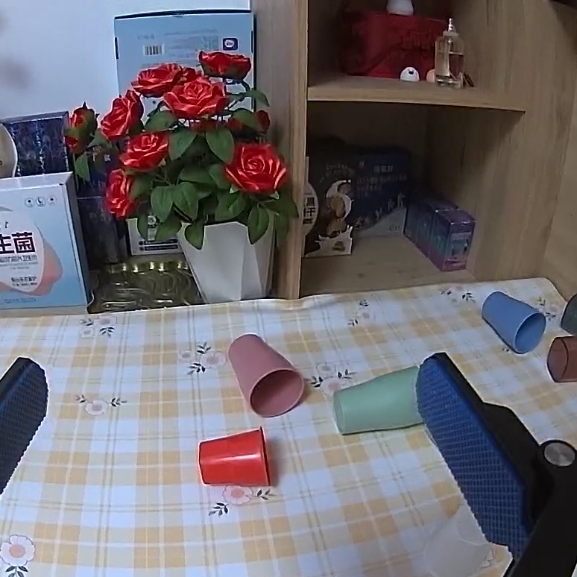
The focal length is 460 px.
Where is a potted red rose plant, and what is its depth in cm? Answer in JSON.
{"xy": [188, 160], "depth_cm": 60.1}
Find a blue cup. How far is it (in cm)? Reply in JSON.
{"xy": [519, 325], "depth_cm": 57.6}
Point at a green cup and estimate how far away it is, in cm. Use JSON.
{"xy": [382, 402], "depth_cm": 47.4}
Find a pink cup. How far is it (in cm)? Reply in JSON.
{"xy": [283, 385], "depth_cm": 55.8}
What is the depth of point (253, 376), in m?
0.516
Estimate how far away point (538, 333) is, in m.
0.598
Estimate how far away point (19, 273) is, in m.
0.768
